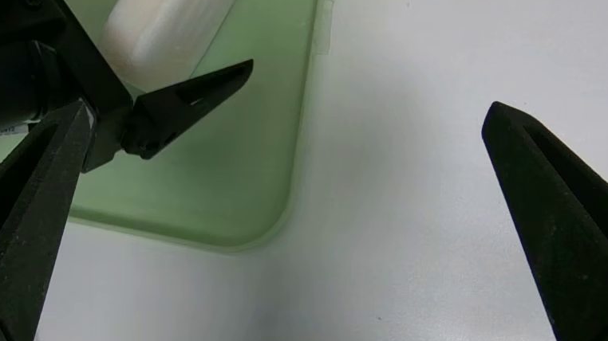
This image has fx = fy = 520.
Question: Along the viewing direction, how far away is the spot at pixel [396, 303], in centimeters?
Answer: Roughly 25.7 cm from the viewpoint.

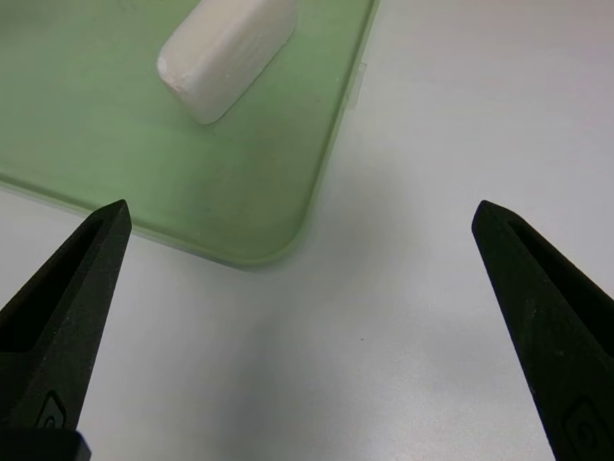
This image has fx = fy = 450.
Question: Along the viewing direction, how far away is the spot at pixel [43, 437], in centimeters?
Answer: Roughly 5.2 cm from the viewpoint.

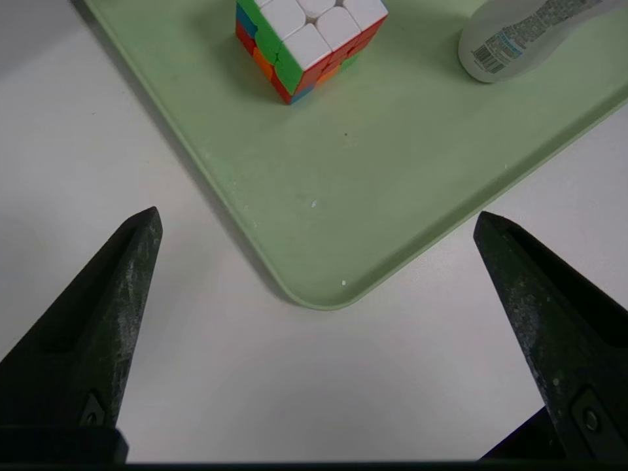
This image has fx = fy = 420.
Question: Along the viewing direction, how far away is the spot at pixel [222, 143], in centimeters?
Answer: Roughly 25.2 cm from the viewpoint.

